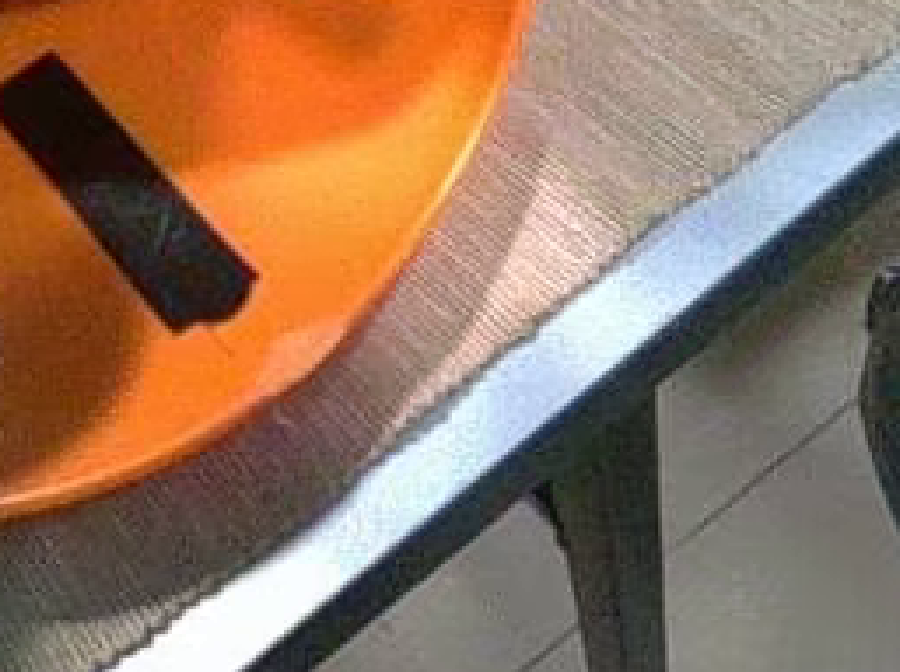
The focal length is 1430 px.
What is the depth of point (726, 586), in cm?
84.1
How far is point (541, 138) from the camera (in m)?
0.255
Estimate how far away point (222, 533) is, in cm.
22.4
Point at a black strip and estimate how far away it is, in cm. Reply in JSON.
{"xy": [194, 278], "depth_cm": 24.5}
